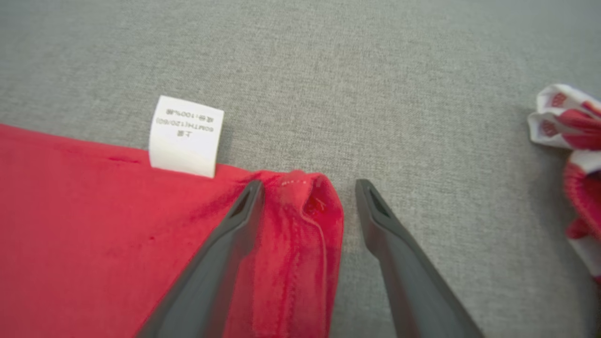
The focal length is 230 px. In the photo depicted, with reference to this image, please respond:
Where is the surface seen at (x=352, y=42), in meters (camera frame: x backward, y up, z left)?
(-0.137, 0.075, -0.032)

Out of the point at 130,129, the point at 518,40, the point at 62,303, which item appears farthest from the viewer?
the point at 518,40

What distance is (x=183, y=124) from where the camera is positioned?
3.54 inches

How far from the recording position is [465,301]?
86mm

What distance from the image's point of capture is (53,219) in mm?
93

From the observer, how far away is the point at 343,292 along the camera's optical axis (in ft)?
0.29

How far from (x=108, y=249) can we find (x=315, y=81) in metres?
0.12

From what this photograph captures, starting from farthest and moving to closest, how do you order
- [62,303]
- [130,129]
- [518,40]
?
[518,40], [130,129], [62,303]

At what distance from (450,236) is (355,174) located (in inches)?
1.82

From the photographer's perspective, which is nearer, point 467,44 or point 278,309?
point 278,309

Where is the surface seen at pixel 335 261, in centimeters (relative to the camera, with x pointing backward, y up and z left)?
(-8.9, -3.6, -1.4)

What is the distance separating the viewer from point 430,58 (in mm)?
133

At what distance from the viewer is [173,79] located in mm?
122

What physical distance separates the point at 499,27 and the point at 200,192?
8.52 inches

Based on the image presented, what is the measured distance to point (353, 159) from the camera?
0.11 m

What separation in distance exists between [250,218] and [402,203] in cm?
6.4

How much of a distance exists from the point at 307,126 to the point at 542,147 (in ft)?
0.40

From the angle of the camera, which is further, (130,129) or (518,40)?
(518,40)

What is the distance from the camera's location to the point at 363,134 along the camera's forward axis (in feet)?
0.36

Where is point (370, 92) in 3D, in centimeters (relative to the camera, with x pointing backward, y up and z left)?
(-12.1, 4.0, -3.8)

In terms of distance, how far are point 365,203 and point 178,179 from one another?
7.9 centimetres

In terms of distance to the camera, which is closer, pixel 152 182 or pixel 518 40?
pixel 152 182

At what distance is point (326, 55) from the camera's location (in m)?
0.13
